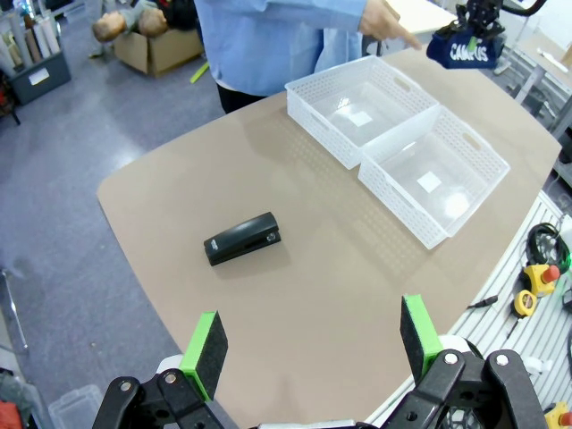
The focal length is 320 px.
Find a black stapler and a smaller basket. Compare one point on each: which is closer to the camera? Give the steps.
Black stapler: pixel (256, 232), depth ≈ 47.9 cm
Smaller basket: pixel (430, 169), depth ≈ 64.4 cm
Depths: 47.9 < 64.4
Closer: black stapler
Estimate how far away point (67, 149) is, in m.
1.74
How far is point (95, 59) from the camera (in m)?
2.28
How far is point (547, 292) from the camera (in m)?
0.61
